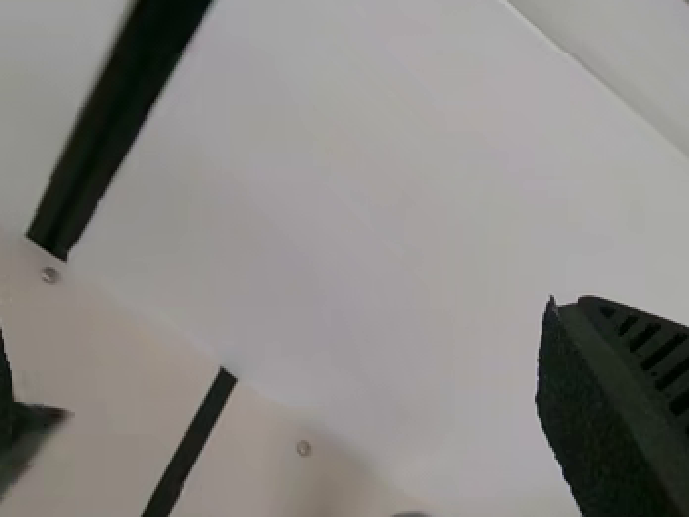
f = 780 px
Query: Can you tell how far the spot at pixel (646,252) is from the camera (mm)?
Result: Around 462 mm.
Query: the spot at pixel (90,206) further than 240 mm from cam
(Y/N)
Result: Y
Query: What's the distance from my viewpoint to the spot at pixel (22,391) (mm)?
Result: Maybe 561 mm.
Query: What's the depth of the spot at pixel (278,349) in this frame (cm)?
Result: The spot at pixel (278,349) sits about 62.4 cm away.
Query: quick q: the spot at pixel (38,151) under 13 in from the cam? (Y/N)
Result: N
